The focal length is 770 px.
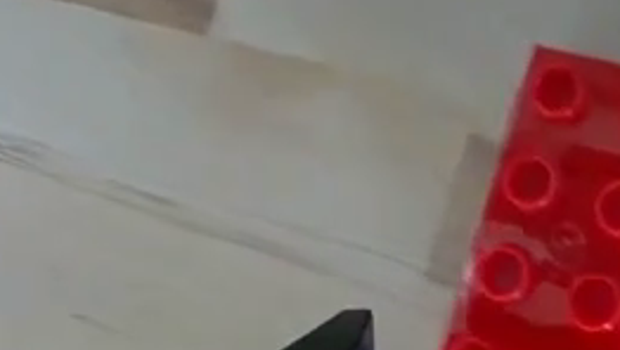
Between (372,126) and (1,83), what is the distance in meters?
0.110

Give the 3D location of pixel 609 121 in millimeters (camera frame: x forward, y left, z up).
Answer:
(120, -49, 9)

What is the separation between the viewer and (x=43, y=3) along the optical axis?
220mm

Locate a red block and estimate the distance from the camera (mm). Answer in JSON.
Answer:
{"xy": [573, 247], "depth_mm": 119}

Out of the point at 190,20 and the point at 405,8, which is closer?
the point at 405,8

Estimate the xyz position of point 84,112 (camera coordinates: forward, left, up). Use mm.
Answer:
(208, 54, 15)

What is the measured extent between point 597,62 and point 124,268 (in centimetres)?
12.2

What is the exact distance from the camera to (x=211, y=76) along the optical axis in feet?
0.623

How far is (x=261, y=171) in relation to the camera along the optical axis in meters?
0.179

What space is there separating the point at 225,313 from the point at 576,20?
0.325 ft

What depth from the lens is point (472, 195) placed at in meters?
0.153

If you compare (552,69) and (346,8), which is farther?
(346,8)

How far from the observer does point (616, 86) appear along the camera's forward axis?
12.1 centimetres

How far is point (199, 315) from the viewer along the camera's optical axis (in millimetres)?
181

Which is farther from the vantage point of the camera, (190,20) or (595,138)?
(190,20)

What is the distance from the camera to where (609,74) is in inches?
4.78

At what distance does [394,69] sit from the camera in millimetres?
166

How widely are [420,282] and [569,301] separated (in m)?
0.042
